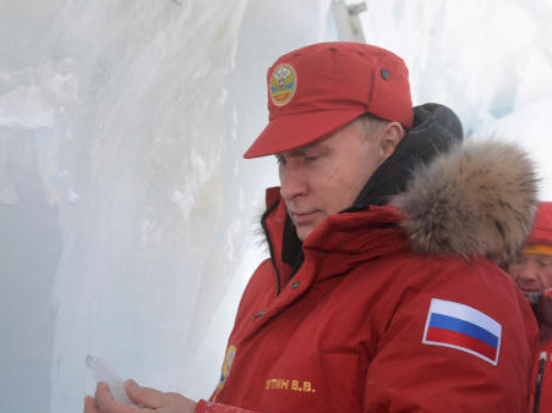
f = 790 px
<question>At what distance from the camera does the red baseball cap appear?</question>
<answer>1154mm.</answer>
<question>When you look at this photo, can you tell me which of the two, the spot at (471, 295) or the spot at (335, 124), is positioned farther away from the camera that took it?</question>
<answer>The spot at (335, 124).</answer>
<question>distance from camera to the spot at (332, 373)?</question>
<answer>982mm.</answer>
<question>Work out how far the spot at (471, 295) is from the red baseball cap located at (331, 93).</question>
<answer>396mm.</answer>
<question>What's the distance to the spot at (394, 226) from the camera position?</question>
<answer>1035mm.</answer>
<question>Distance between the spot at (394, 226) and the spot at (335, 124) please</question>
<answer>199mm.</answer>
